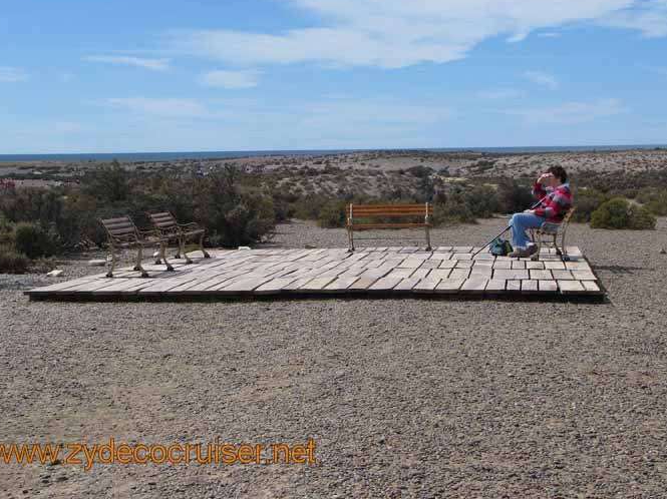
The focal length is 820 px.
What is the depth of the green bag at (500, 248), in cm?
1210.2
